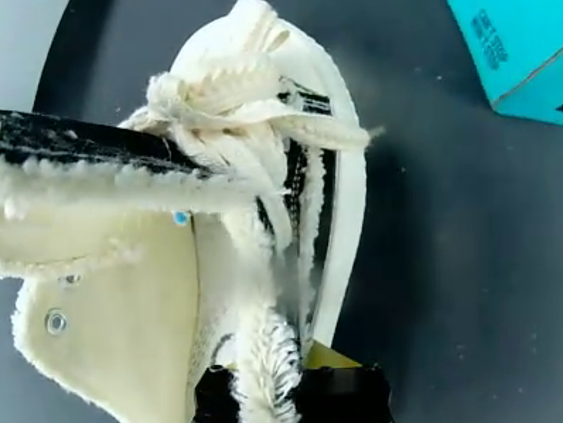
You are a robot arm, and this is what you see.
Input: Does the point at (x=398, y=238) sit beyond the 0.1 meters mark from the camera?
[A] No
[B] Yes
Output: B
Input: The point at (x=106, y=88) vs the point at (x=528, y=132): is the first one farther from the camera?
[A] No
[B] Yes
Output: B
Input: How far away does the point at (x=467, y=17) sit from the point where this was shot?
[A] 0.293 meters
[B] 0.087 meters
[C] 0.160 meters
Output: C
Input: camera to the point at (x=528, y=345) distance pls
[A] 0.568 meters
[B] 0.286 meters
[C] 0.144 meters
[D] 1.127 meters
Output: C
Input: Give the depth of the point at (x=485, y=343) relative to the camera.
[A] 0.232 meters
[B] 0.149 meters
[C] 0.061 meters
[D] 0.095 meters
Output: B
Input: depth from camera for the point at (x=430, y=268)
[A] 0.075 meters
[B] 0.339 meters
[C] 0.159 meters
[D] 0.722 meters
Output: C
Input: Compute the norm of the vector from the point at (x=485, y=343) to the point at (x=398, y=238).
[A] 0.098 meters
[B] 0.048 meters
[C] 0.201 meters
Output: A
